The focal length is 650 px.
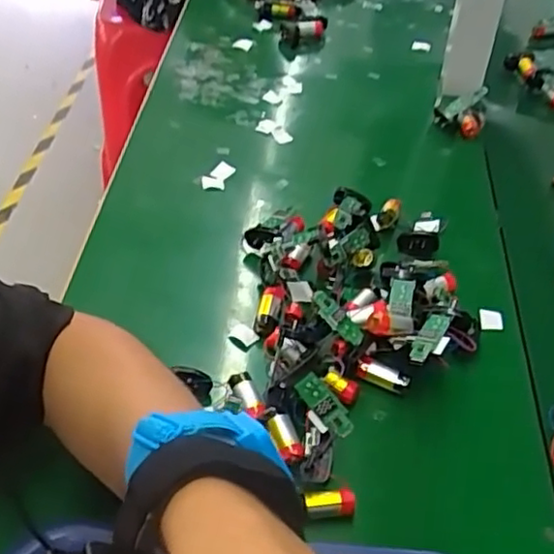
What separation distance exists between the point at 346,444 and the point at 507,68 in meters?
0.551

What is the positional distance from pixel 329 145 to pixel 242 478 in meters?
0.493

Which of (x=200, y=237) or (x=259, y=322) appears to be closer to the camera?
(x=259, y=322)

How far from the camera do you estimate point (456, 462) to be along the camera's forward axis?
445mm

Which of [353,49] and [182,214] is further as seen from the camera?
[353,49]

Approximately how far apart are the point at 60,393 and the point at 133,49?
1.246 metres

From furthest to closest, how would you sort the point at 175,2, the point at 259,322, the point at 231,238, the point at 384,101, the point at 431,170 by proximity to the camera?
the point at 175,2 → the point at 384,101 → the point at 431,170 → the point at 231,238 → the point at 259,322

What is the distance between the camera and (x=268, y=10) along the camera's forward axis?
2.665 ft

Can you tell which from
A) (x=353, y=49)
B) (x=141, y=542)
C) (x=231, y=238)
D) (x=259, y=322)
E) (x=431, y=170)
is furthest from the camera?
(x=353, y=49)

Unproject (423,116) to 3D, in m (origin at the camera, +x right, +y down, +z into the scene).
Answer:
(0.151, -0.163, 0.680)

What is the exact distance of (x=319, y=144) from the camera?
65.4 centimetres

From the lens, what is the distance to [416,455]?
1.393 feet

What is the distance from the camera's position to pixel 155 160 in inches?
23.96

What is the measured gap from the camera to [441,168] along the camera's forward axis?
0.644 metres

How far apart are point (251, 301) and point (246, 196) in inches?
4.79

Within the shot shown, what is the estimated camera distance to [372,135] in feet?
2.210

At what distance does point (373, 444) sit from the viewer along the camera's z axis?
409mm

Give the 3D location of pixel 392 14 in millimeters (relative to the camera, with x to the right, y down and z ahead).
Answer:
(149, -336, 862)

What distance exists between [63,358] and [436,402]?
0.258m

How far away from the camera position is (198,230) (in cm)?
54.3

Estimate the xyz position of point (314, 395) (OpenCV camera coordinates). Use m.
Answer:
(0.022, 0.069, 0.376)

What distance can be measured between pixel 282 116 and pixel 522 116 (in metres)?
0.284

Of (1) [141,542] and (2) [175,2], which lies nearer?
(1) [141,542]
